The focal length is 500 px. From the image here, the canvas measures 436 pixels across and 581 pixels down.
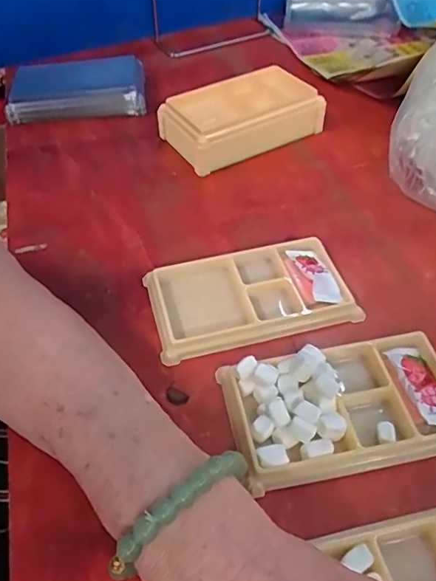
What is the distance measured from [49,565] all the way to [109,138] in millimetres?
375

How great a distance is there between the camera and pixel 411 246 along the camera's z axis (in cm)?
39.1

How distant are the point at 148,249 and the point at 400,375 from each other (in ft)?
0.669

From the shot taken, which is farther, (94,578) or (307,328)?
(307,328)

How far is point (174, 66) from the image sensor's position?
1.906 feet

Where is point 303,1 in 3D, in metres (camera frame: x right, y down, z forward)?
(0.115, -0.390, 0.680)

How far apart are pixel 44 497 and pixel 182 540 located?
0.351 ft

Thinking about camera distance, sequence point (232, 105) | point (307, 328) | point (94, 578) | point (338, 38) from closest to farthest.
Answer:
point (94, 578) < point (307, 328) < point (232, 105) < point (338, 38)

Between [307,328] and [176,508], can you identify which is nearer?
[176,508]

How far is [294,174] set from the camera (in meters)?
0.447

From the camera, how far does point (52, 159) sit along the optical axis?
473mm

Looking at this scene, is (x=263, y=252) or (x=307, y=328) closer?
(x=307, y=328)

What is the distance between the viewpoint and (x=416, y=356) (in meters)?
0.316

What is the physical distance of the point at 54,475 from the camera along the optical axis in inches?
10.69

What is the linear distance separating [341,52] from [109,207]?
374 millimetres

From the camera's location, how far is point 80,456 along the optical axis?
0.220m

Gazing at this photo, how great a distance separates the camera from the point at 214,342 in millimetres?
322

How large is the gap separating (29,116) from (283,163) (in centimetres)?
26.5

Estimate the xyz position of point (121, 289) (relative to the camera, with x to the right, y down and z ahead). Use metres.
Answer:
(-0.070, -0.001, 0.364)

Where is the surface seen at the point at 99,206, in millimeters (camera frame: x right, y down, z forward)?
(-101, -72, 425)

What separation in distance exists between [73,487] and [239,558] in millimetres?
114

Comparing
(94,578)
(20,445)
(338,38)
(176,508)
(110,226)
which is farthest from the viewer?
(338,38)

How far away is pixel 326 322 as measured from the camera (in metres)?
0.336
